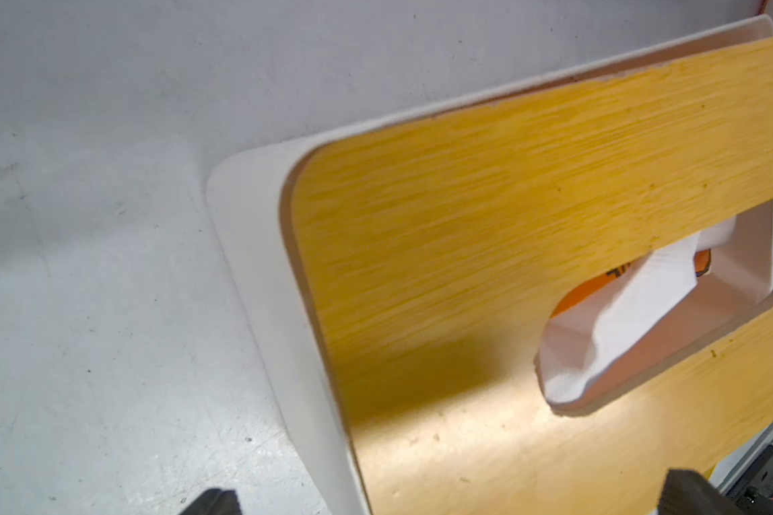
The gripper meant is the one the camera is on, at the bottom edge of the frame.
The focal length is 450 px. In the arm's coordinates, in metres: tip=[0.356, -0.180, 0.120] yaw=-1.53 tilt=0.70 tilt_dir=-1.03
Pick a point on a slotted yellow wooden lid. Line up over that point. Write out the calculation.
Slotted yellow wooden lid: at (454, 215)
Spot straight below the gripper: (416, 495)
Error right in the picture: about 0.007 m
Error up in the picture: about 0.056 m
Picture right, in the arm's axes = (cos(yaw), sin(yaw)) = (cos(-1.53), sin(-1.53)) = (0.041, -0.999)
Picture up, in the arm's axes = (-sin(yaw), cos(yaw)) = (0.999, 0.041)
Move = error right * picture right + error up * picture up = 0.007 * (0.041, -0.999) + 0.056 * (0.999, 0.041) = (0.056, -0.005) m
Goal = tip + move = (0.356, -0.180) + (0.056, -0.005) = (0.412, -0.185) m
Length of the move = sqrt(0.056^2 + (-0.005)^2) = 0.056 m
Lined up already (within 0.02 m)? 0.056 >= 0.02, so no
